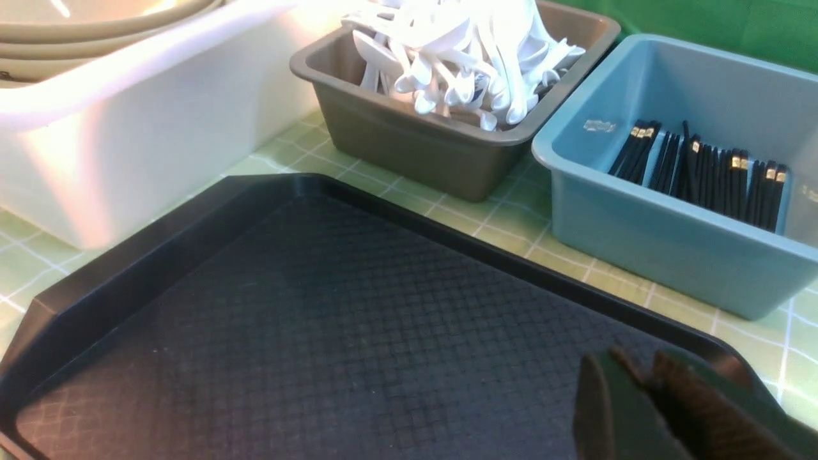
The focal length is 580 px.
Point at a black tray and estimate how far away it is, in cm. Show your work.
Pixel: (299, 326)
Edges: (24, 317), (662, 317)
Span in the image = 662 - 24 = 638 px
Real span ≈ 38.4 cm
Depth = focal length × real span / span in the image = 580 × 38.4 / 638 = 34.9 cm
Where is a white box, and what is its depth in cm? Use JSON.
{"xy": [123, 133], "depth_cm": 36.6}
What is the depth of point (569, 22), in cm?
51.7
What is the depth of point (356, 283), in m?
0.396
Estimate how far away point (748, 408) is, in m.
0.093
